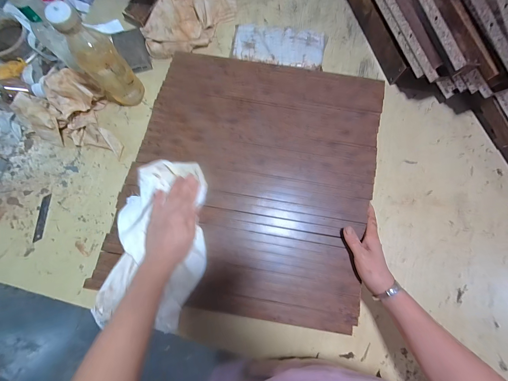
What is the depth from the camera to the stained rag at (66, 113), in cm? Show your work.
Edges: (15, 96), (122, 150)
Real size across the line of sight ≈ 26.4 cm
Size in pixels = √((122 - 15)² + (150 - 96)²) = 120 px
Focal length ≈ 220 px
Distance from the camera = focal length × real size / size in pixels = 220 × 26.4 / 120 = 48.4 cm
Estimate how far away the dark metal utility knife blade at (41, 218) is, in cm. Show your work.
Edges: (46, 195), (37, 241)
Real size across the line of sight ≈ 10.2 cm
Size in pixels = √((46 - 37)² + (241 - 195)²) = 47 px
Distance from the camera = focal length × real size / size in pixels = 220 × 10.2 / 47 = 47.7 cm
